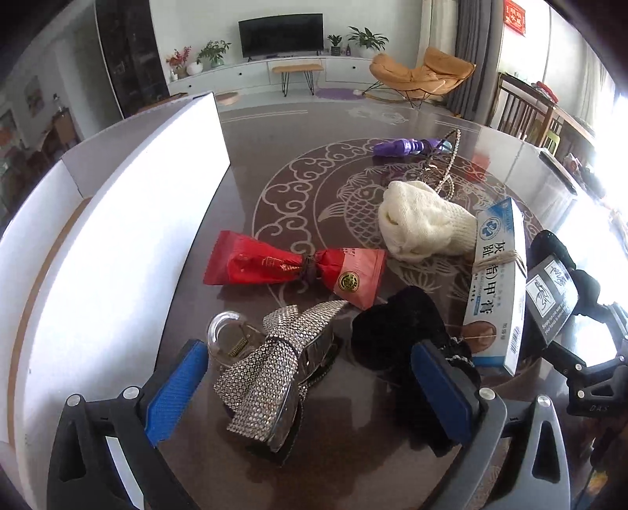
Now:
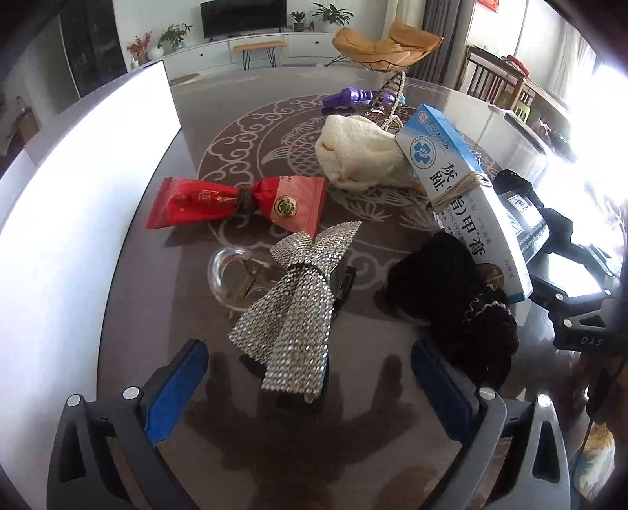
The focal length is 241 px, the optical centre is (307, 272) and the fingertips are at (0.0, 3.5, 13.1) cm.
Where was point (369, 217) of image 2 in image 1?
[421, 288]
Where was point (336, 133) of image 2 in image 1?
[401, 207]
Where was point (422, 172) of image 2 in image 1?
[481, 242]
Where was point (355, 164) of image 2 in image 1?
[418, 240]
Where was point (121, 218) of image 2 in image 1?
[174, 261]
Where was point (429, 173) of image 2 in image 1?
[485, 243]
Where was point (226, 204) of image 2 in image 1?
[289, 271]
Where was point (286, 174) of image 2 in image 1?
[347, 241]
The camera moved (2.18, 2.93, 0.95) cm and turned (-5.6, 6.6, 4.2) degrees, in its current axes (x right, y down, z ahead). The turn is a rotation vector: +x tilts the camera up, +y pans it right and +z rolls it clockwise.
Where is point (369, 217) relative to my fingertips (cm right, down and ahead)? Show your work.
In image 1: (421, 288)
Lens distortion: too large to triangulate
Depth by eye ≈ 16.4 cm
Right of the camera ≈ 4.4 cm
Down from the camera ≈ -3.9 cm
Offset = (right, down, depth) - fingertips = (4.4, -3.9, 16.4) - (0.0, 3.5, 13.1) = (4.4, -7.4, 3.3) cm
Between the fingers? no
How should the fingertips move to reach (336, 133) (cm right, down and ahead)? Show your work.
In image 1: (401, 207)
Lens distortion: too large to triangulate
Depth by eye ≈ 13.9 cm
Right of the camera ≈ 1.9 cm
Down from the camera ≈ -9.1 cm
Offset = (right, down, depth) - fingertips = (1.9, -9.1, 13.9) - (0.0, 3.5, 13.1) = (1.9, -12.6, 0.8) cm
Between the fingers? no
